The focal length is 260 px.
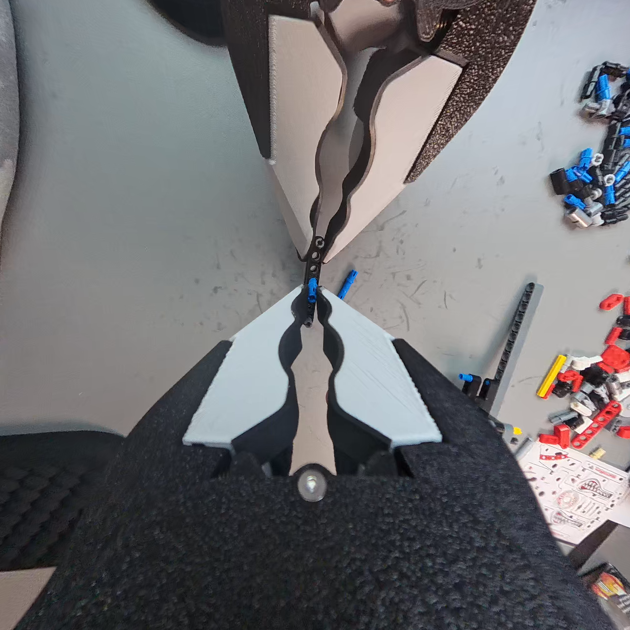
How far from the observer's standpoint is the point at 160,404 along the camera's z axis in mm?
72

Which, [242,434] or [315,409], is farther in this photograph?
[315,409]

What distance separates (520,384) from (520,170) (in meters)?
0.171

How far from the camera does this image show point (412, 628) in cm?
3.7

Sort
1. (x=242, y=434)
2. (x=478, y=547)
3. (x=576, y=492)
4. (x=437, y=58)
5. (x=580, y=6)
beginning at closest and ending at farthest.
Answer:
(x=478, y=547) → (x=242, y=434) → (x=437, y=58) → (x=580, y=6) → (x=576, y=492)

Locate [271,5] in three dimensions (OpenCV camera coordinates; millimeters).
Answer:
(-12, -89, 76)

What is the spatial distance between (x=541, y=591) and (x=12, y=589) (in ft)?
1.480

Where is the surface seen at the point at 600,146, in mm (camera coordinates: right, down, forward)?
(194, -115, 179)

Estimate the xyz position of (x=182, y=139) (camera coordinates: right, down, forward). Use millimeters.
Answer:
(-81, -108, 163)

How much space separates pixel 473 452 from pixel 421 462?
0.043 ft

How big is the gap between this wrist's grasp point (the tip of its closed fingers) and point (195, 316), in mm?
99

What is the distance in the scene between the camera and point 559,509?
276 mm

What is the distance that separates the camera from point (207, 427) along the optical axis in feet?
0.218

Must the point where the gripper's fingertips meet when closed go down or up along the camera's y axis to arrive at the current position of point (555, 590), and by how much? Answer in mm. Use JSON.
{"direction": "down", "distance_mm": 58}

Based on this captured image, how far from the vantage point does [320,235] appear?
0.184 m

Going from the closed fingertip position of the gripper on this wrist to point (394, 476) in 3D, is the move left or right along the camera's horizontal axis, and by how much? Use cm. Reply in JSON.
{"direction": "right", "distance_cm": 1.7}

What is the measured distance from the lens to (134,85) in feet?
0.503

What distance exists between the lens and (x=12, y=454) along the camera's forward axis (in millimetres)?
199

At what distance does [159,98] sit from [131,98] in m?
0.016

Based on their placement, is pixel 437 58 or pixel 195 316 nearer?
pixel 437 58

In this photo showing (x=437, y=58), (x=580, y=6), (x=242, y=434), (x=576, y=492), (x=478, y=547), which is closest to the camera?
(x=478, y=547)

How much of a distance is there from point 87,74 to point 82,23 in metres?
0.023

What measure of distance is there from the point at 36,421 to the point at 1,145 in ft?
0.636

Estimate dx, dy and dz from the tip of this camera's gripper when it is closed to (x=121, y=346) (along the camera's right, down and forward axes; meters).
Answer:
(-0.144, 0.038, 0.044)

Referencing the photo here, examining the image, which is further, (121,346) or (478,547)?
(121,346)

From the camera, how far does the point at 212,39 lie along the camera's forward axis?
0.150m

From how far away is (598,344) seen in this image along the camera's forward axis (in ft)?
0.734
